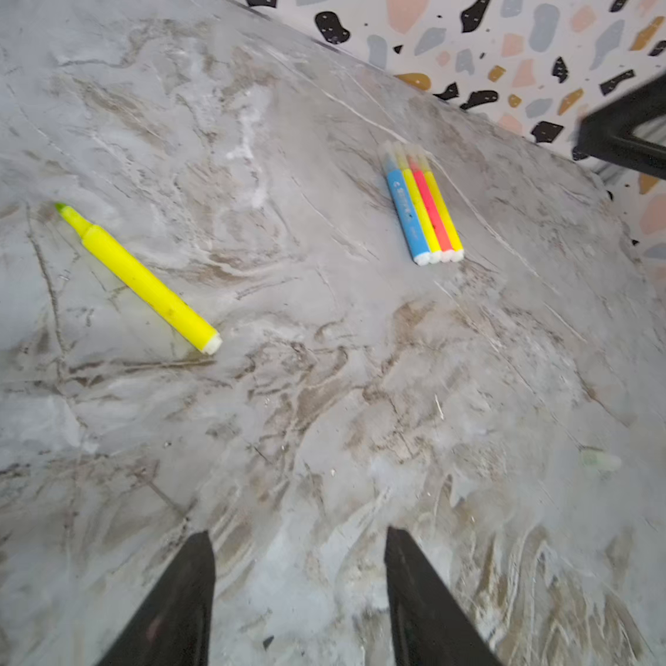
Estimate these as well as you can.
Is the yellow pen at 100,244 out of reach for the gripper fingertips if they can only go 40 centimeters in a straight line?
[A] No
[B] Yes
A
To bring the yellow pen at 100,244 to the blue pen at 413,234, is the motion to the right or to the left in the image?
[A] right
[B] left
A
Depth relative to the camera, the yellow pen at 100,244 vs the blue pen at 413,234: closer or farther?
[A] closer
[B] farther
A
